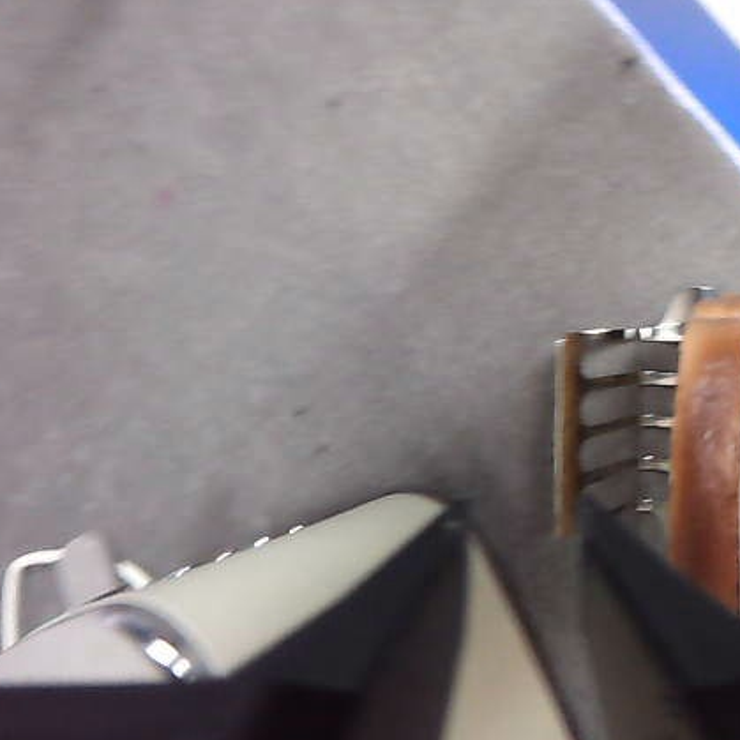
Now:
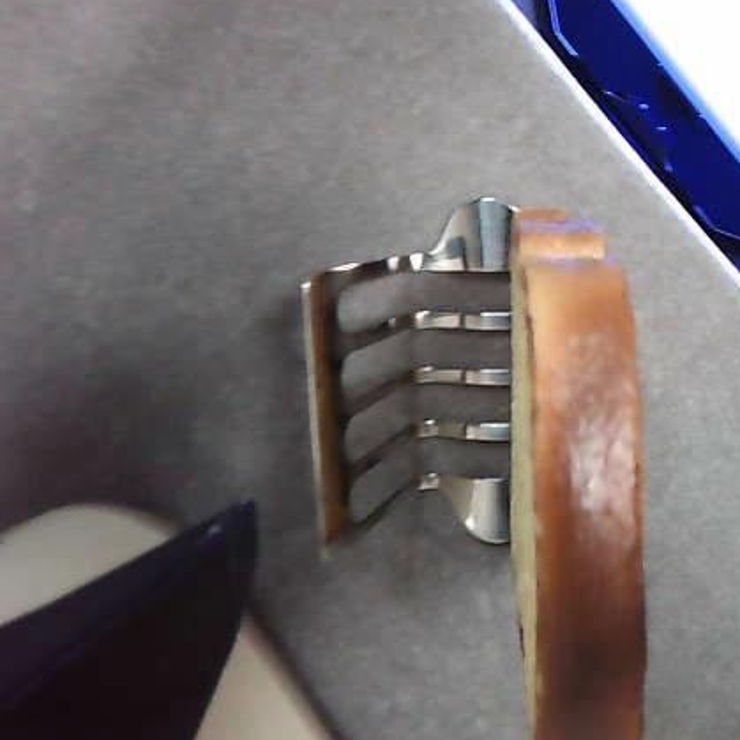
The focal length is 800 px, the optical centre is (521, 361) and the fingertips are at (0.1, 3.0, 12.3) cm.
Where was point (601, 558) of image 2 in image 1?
[709, 500]
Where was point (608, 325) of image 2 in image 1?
[729, 358]
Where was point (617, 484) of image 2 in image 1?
[723, 456]
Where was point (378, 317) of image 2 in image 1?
[613, 371]
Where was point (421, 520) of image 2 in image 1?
[637, 535]
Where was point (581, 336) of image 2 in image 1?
[711, 363]
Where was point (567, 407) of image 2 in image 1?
[696, 406]
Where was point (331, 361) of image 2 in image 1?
[574, 397]
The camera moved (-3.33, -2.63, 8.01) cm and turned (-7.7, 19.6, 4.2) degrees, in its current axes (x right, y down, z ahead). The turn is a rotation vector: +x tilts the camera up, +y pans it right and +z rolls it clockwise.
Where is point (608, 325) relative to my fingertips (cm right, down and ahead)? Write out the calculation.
In image 1: (729, 358)
Lens distortion: small
With the camera's turn undone = (729, 358) rotated by (7.7, -19.6, -4.2) degrees = (446, 245)
Disparity in x = 446 − 608 = -162 px
Pixels from centre = 446 − 521 = -75 px
Depth = (focal length × move right − pixels from centre × move ahead) ÷ disparity = (800 × (-3.33) − (-75) × 8.01) ÷ (-162) = (-2664 − (-600.75)) ÷ (-162) = -2063.25 ÷ (-162) = 12.7 cm
Right of the camera = (x − centre x) × depth ÷ focal length = (608 − 521) × 12.7 ÷ 800 = 1.4 cm
Down from the camera = (y − centre y) × depth ÷ focal length = (325 − 361) × 12.7 ÷ 800 = -0.6 cm
Offset = (right, down, depth) − fingertips = (1.4, -0.6, 12.7) − (0.1, 3.0, 12.3) = (1.3, -3.6, 0.4) cm
Between the fingers? no
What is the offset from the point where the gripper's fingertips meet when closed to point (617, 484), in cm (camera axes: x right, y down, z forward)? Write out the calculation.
In image 1: (723, 456)
Lens distortion: small
With the camera's turn undone = (723, 456) rotated by (7.7, -19.6, -4.2) degrees = (447, 341)
Disparity in x = 447 − 617 = -170 px
Pixels from centre = 447 − 521 = -74 px
Depth = (focal length × move right − pixels from centre × move ahead) ÷ disparity = (800 × (-3.33) − (-74) × 8.01) ÷ (-170) = (-2664 − (-592.74)) ÷ (-170) = -2071.26 ÷ (-170) = 12.2 cm
Right of the camera = (x − centre x) × depth ÷ focal length = (617 − 521) × 12.2 ÷ 800 = 1.5 cm
Down from the camera = (y − centre y) × depth ÷ focal length = (484 − 361) × 12.2 ÷ 800 = 1.9 cm
Offset = (right, down, depth) − fingertips = (1.5, 1.9, 12.2) − (0.1, 3.0, 12.3) = (1.4, -1.1, -0.1) cm
Between the fingers? maybe
